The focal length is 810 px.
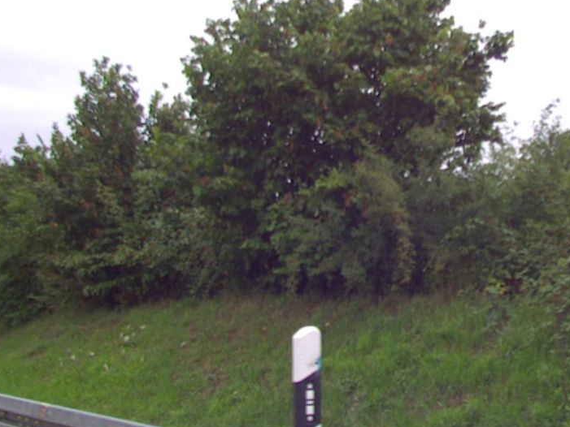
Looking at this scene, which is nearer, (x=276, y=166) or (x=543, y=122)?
(x=543, y=122)

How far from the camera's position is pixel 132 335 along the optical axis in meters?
12.5

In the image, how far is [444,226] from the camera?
9668 mm

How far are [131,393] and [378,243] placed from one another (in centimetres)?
366

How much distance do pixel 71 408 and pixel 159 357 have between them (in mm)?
1269

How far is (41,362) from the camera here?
525 inches

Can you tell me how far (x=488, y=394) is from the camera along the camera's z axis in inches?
264

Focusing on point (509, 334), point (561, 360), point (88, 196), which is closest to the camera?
point (561, 360)

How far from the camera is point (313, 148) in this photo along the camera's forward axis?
1064 cm

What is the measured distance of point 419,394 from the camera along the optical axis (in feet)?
23.6

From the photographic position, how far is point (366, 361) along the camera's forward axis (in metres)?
8.13

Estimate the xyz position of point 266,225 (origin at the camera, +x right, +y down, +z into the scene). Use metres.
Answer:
(-0.23, 0.16, 10.86)

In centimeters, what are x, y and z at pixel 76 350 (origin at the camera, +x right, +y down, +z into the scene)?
(-324, 210, 1302)

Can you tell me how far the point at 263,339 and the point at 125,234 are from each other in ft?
16.4

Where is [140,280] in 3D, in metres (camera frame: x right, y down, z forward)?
(-2.43, 1.13, 14.15)

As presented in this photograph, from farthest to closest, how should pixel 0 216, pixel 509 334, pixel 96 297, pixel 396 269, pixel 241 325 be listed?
pixel 0 216
pixel 96 297
pixel 241 325
pixel 396 269
pixel 509 334

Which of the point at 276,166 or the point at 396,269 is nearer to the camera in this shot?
the point at 396,269

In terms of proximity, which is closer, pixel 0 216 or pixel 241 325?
pixel 241 325

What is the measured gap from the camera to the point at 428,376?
24.3 ft

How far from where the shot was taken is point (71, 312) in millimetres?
15830

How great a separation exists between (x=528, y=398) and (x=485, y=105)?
5398 millimetres

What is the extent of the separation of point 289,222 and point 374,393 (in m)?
3.27

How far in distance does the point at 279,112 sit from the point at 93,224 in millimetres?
4451
